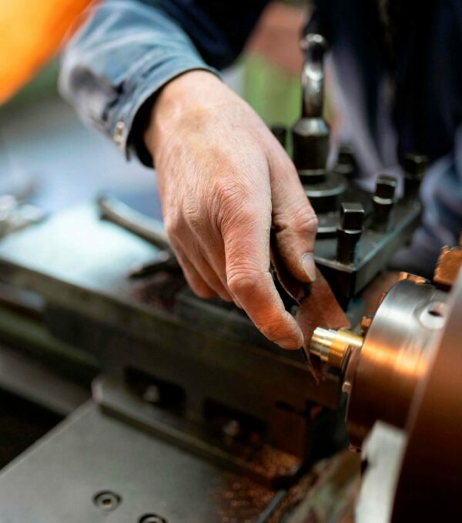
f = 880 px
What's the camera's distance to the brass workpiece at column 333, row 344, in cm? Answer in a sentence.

Measured from the camera, the brass workpiece at column 333, row 344 is 52.2 centimetres away.

